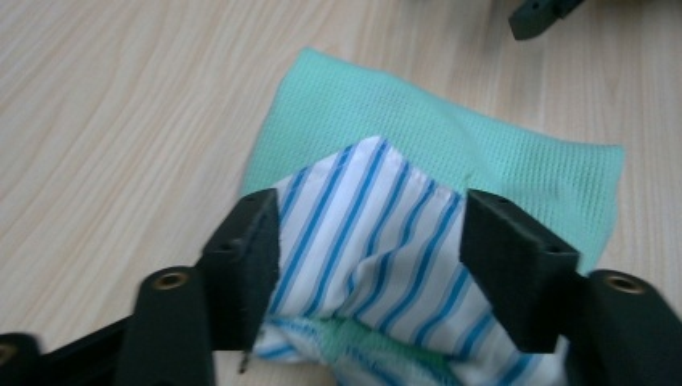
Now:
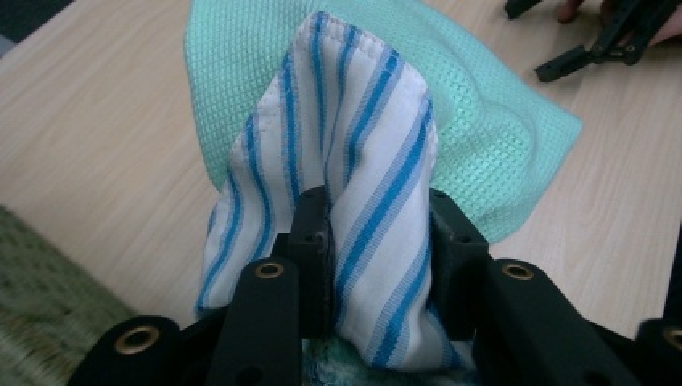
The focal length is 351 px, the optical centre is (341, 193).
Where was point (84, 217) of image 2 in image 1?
out of view
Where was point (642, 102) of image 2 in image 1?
[634, 63]
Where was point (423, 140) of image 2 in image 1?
moved
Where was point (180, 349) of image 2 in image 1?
on the gripper
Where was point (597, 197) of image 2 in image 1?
[625, 227]
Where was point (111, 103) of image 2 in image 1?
out of view
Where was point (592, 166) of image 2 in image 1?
hidden
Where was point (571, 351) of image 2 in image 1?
on the gripper
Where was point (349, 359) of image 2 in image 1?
moved
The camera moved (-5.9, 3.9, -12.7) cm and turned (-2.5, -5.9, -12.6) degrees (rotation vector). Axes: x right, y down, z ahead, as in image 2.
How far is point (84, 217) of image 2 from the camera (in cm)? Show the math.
Same point in image 1: out of view, so can't triangulate
Estimated depth ≈ 27.4 cm
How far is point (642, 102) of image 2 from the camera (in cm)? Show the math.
Same point in image 1: (634, 63)
Lens distortion: small
Without the rotation = (634, 63) rotated by (2.5, 5.9, 12.6) degrees = (733, 111)
Shift in x = 733 − 642 = 91 px
Pixels from centre = 733 − 341 = 392 px
Depth = (focal length × move right − pixels from centre × move ahead) ÷ shift = (351 × (-5.9) − 392 × (-12.7)) ÷ 91 = (-2070.9 − (-4978.4)) ÷ 91 = 2907.5 ÷ 91 = 32.0 cm
